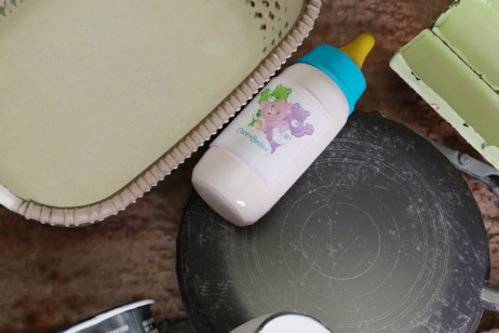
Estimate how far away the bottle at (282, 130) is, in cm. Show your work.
Edges: (370, 34), (211, 208)
True size ≈ 14.0 cm
Apparent size = sqrt((370 - 211)^2 + (208 - 34)^2) = 236 px
Focal length ≈ 990 px
Distance from the camera = focal length * true size / apparent size = 990 * 14.0 / 236 = 58.7 cm
